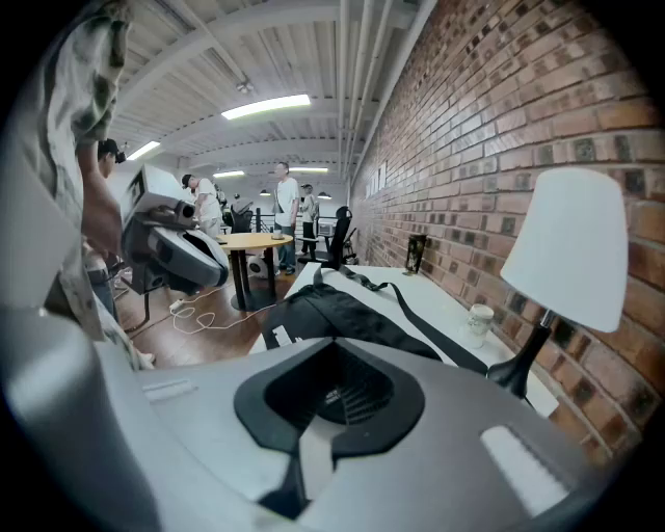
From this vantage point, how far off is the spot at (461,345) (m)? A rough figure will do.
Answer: 0.28
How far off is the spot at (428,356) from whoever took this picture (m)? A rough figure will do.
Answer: 0.19
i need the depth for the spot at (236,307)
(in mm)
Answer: 1542
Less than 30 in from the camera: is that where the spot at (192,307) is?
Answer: no
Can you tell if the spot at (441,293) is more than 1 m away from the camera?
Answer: no
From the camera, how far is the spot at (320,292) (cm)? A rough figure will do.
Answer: 43
